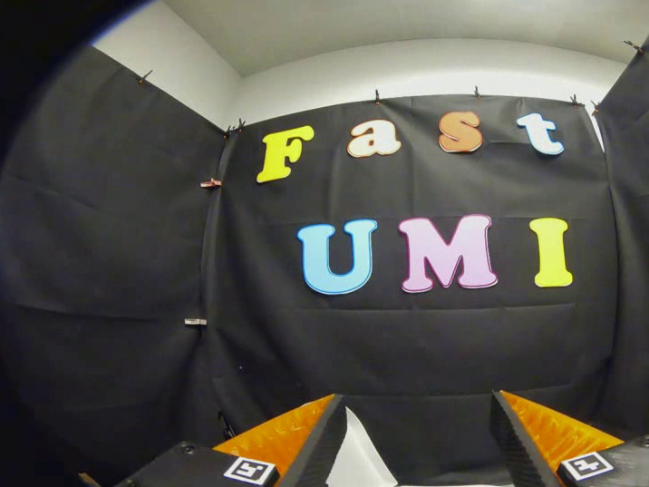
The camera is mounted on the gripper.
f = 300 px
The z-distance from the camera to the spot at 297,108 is 173 centimetres.
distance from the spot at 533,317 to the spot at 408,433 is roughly 70 centimetres
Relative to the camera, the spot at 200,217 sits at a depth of 145 centimetres.
